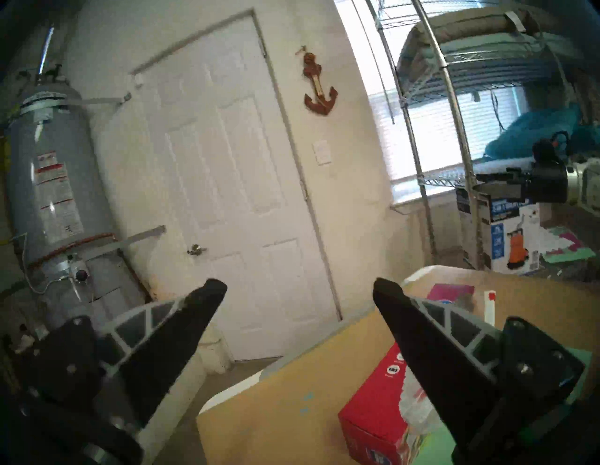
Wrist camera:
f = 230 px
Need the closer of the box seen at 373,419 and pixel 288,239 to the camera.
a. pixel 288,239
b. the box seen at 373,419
b
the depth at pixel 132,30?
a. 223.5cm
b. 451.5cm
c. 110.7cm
c
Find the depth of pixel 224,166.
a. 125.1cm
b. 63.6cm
a
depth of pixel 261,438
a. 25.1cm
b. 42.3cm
a
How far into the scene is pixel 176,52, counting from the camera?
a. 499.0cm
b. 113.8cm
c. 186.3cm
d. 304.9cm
b
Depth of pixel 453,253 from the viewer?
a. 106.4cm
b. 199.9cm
a
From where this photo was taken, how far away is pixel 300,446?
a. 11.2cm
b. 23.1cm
b
